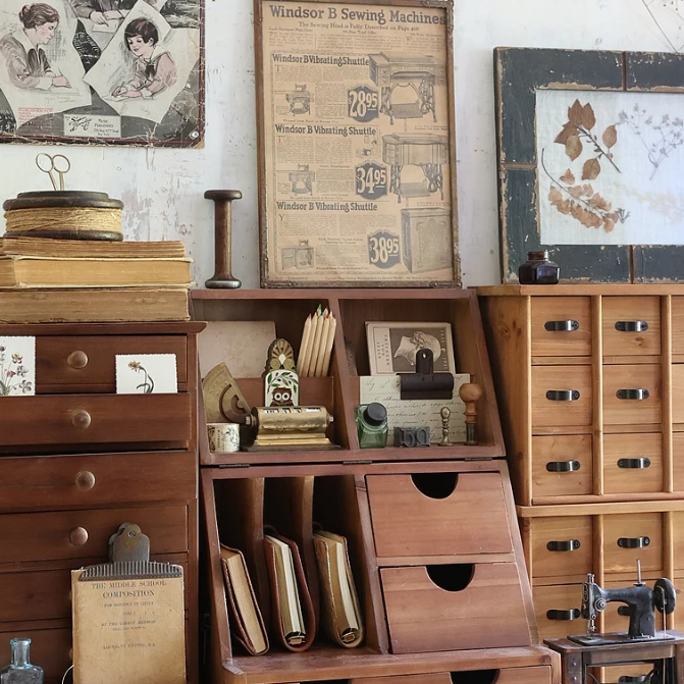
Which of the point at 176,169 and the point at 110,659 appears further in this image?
the point at 176,169

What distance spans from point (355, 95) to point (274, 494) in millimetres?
1269

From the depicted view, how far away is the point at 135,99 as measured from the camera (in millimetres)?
3508

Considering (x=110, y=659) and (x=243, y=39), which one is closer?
(x=110, y=659)

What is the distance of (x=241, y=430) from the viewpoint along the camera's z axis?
11.2ft

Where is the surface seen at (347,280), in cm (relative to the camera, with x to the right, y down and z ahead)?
(2, -19, 363)

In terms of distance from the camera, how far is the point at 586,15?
12.8 ft

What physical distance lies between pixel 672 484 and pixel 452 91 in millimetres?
1400

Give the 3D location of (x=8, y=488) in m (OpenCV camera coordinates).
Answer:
(-0.83, 0.37, 2.88)

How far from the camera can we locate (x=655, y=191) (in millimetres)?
3906

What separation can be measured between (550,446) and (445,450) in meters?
0.31

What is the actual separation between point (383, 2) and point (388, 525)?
1647 millimetres

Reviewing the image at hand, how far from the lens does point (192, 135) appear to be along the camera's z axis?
3.55 m

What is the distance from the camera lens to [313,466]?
327cm

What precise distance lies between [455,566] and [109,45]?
186 centimetres

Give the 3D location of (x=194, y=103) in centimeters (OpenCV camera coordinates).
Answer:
(-45, -72, 355)

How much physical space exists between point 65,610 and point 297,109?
1654 mm

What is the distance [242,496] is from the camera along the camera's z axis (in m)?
3.31

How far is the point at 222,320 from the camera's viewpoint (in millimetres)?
3559

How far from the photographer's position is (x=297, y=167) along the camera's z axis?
3.61 metres

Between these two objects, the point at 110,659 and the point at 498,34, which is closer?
the point at 110,659
